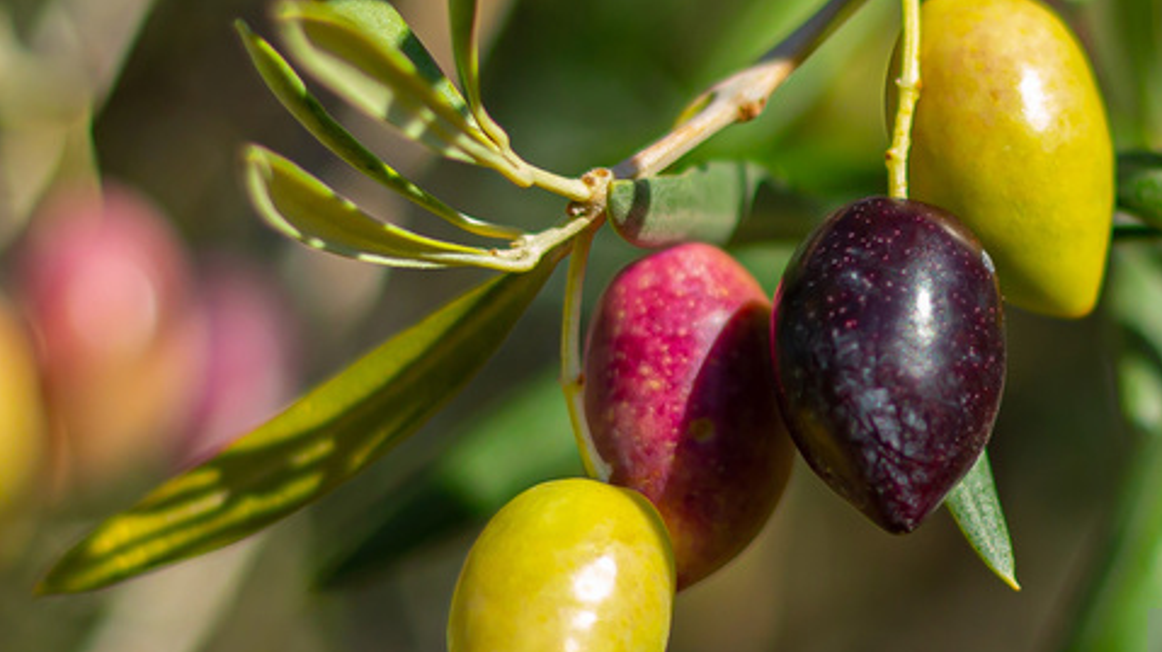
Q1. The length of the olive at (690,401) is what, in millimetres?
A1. 22 millimetres

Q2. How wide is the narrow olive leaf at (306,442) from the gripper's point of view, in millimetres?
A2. 7 millimetres

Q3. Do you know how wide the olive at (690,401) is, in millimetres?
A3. 13 millimetres

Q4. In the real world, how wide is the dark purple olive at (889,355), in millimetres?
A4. 15 millimetres

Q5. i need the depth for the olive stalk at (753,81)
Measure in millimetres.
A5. 145 millimetres

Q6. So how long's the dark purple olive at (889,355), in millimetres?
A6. 21 millimetres

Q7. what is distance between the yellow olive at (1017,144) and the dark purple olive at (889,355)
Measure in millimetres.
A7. 18 millimetres

